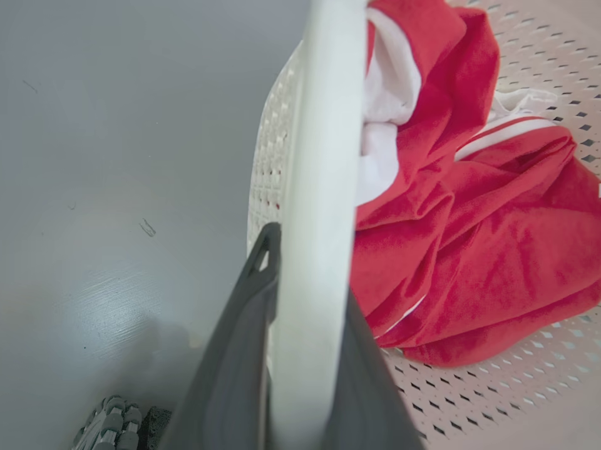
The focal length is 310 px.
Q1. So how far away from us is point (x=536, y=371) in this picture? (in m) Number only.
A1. 0.212

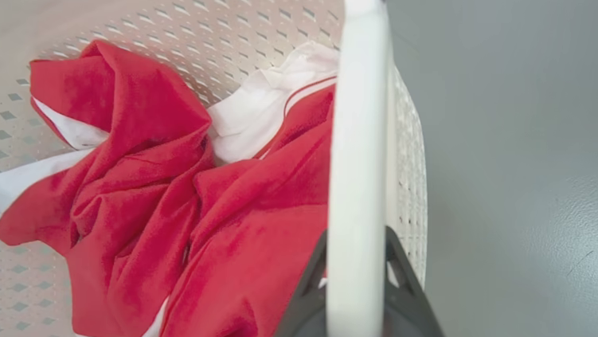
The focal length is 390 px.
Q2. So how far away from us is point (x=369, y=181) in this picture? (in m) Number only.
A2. 0.071

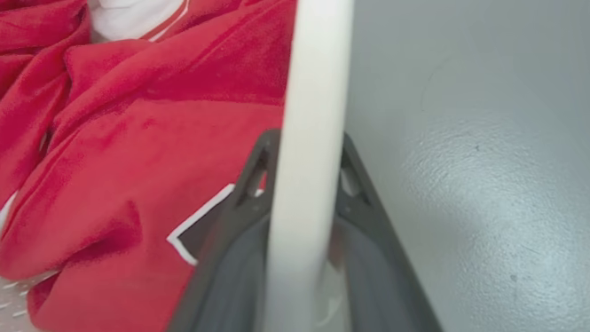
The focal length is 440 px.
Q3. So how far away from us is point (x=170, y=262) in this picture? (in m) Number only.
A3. 0.141

